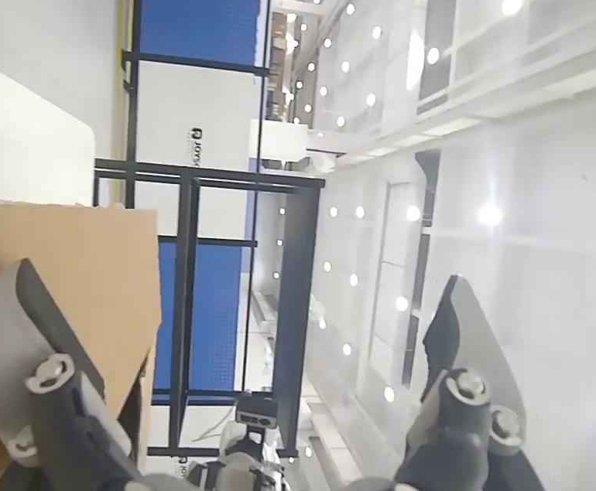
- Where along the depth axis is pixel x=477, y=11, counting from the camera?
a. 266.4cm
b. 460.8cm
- b
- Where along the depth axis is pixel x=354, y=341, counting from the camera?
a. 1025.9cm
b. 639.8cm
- b
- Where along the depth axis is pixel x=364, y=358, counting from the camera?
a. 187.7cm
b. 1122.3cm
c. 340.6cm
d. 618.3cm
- d
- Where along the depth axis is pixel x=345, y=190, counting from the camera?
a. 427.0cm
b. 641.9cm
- b
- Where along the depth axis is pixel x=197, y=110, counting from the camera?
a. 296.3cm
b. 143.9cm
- a
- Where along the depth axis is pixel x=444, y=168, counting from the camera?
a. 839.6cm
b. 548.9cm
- b
